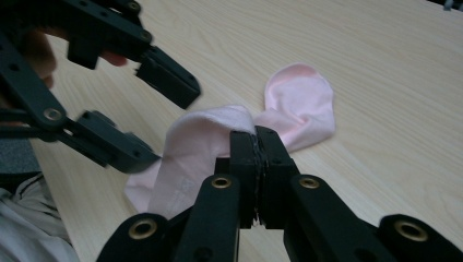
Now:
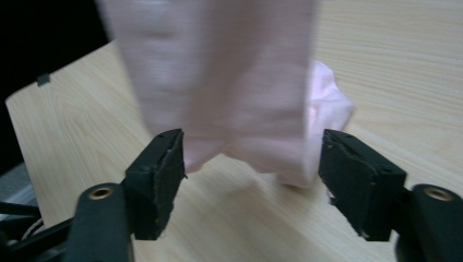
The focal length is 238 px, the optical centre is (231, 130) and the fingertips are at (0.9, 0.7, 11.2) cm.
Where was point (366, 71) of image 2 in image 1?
[360, 95]
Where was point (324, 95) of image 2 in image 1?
[317, 113]
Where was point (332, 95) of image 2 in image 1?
[323, 115]
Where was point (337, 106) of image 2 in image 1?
[323, 124]
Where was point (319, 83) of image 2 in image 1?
[317, 100]
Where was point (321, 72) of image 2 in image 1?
[322, 89]
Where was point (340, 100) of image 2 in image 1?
[327, 121]
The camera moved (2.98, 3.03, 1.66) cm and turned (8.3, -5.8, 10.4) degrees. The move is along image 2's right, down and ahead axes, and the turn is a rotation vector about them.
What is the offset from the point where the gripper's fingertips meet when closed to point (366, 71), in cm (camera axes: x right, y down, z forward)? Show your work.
Same point in image 1: (360, 95)
Lens distortion: small
Corrected for the turn = (360, 95) rotated by (-8.3, 5.8, -10.4) degrees = (384, 103)
Parallax in y = 103 - 71 = 32 px
Pixels from centre = 103 - 130 = -27 px
Depth = (focal length × move down - pixels from centre × move ahead) / parallax = (238 × 3.03 - (-27) × 1.66) / 32 = (721.14 - (-44.82)) / 32 = 765.96 / 32 = 23.9 cm
Right of the camera ≈ 13.7 cm
Down from the camera ≈ -6.0 cm
Offset = (right, down, depth) - fingertips = (13.7, -6.0, 23.9) - (0.9, 0.7, 11.2) = (12.8, -6.7, 12.7) cm
Between the fingers? no
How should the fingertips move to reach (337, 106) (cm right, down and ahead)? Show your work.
Same point in image 1: (323, 124)
Lens distortion: small
Corrected for the turn = (323, 124) rotated by (-8.3, 5.8, -10.4) degrees = (352, 139)
Parallax in y = 139 - 106 = 33 px
Pixels from centre = 139 - 130 = 9 px
Depth = (focal length × move down - pixels from centre × move ahead) / parallax = (238 × 3.03 - 9 × 1.66) / 33 = (721.14 - 14.94) / 33 = 706.2 / 33 = 21.4 cm
Right of the camera ≈ 9.7 cm
Down from the camera ≈ -2.2 cm
Offset = (right, down, depth) - fingertips = (9.7, -2.2, 21.4) - (0.9, 0.7, 11.2) = (8.8, -2.9, 10.2) cm
Between the fingers? no
